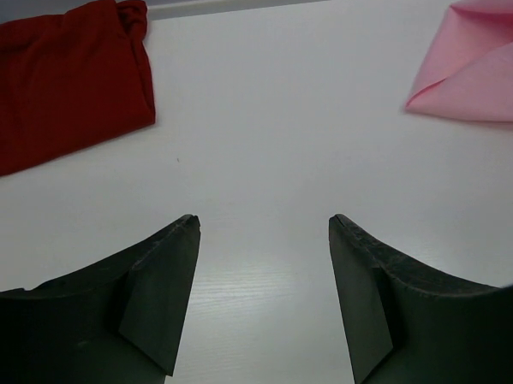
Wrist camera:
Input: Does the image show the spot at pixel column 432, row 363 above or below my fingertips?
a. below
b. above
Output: a. below
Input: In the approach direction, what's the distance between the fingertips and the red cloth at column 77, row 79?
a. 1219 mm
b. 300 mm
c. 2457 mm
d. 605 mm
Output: b. 300 mm
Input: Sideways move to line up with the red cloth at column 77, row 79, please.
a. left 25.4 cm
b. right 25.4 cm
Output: a. left 25.4 cm
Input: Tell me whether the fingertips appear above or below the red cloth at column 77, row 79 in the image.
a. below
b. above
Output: a. below
